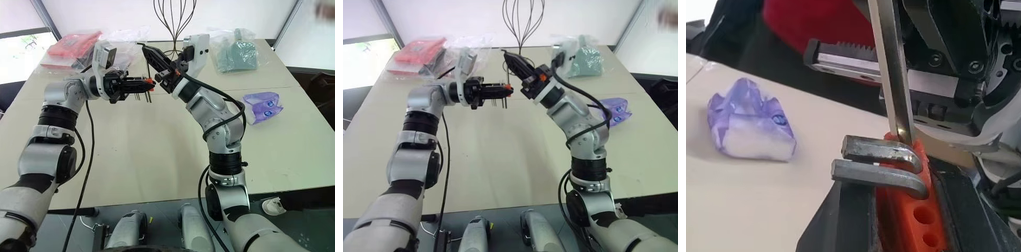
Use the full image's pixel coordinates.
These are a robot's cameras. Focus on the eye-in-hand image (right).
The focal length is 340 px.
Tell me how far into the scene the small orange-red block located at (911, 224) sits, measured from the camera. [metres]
0.070
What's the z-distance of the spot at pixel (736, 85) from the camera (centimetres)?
43.7
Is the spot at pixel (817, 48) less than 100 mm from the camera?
No.
